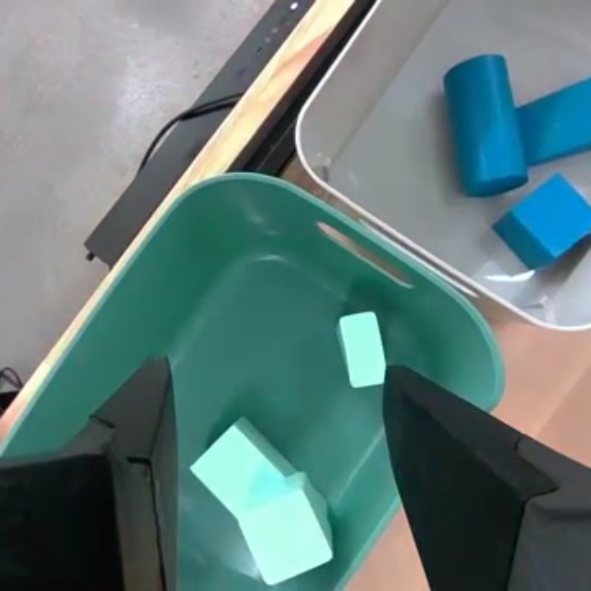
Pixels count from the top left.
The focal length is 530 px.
depth to the white bin at pixel (375,148) - 28 cm
estimated depth of the teal bin at pixel (255,265) - 28 cm
approx. length of the light teal block at pixel (360,327) - 3 cm
depth of the light teal block at pixel (360,327) - 22 cm
estimated 3D distance, the light teal block at pixel (360,327) to the white bin at pixel (375,148) - 11 cm
